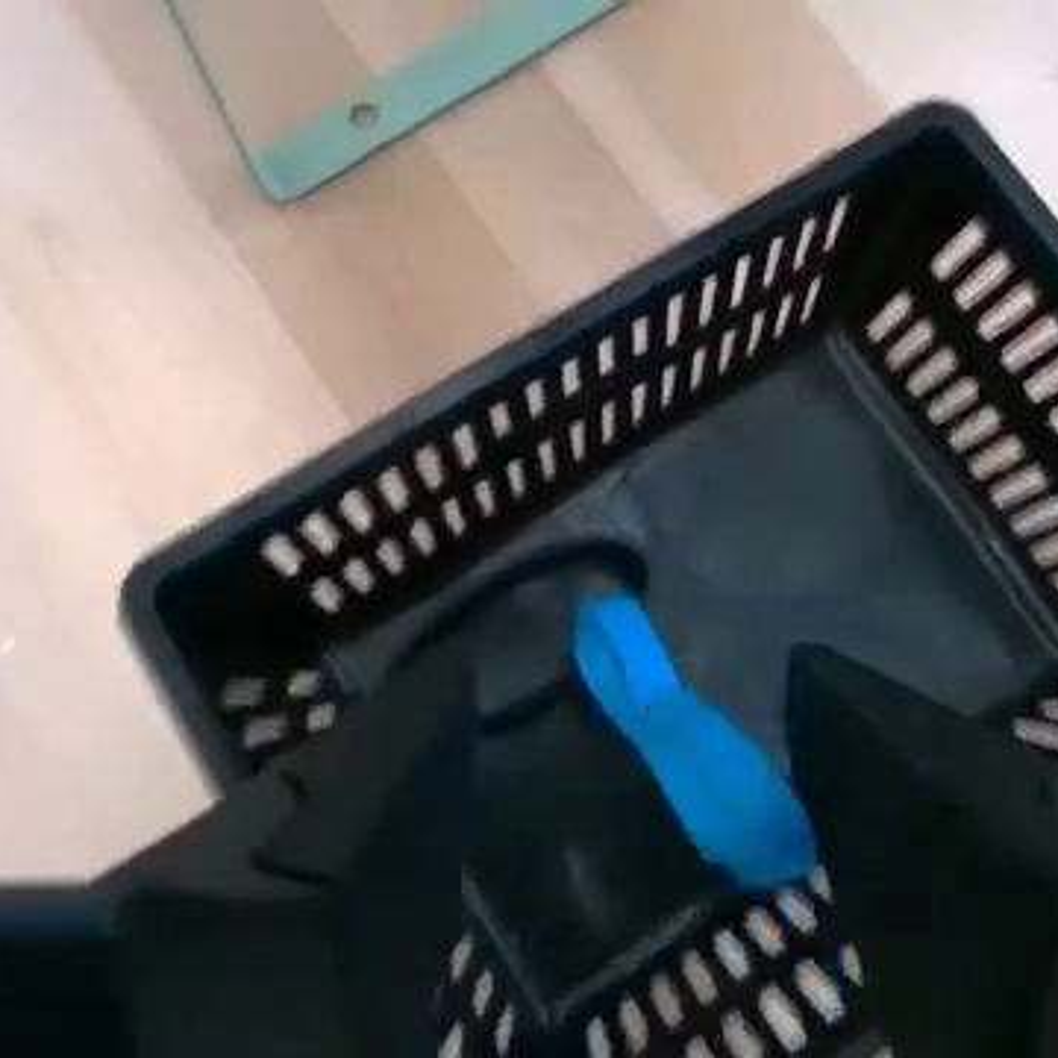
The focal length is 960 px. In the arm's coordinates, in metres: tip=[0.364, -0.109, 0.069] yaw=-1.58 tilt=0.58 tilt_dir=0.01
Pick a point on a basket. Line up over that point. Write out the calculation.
Basket: pixel (495, 468)
Where the gripper would land: (610, 710)
Offset right in the picture ~ -0.021 m
Offset up in the picture ~ 0.041 m
Picture right, in the arm's axes = (cos(yaw), sin(yaw)) = (cos(-1.58), sin(-1.58)) = (-0.009, -1.000)
Picture up, in the arm's axes = (-sin(yaw), cos(yaw)) = (1.000, -0.009)
Move = offset right * picture right + offset up * picture up = -0.021 * (-0.009, -1.000) + 0.041 * (1.000, -0.009) = (0.041, 0.021) m
New position = tip + move = (0.364, -0.109) + (0.041, 0.021) = (0.405, -0.088) m
Length of the move = sqrt(0.041**2 + 0.021**2) = 0.046 m
Lined up to begin with (within 0.02 m)? 0.046 >= 0.02, so no
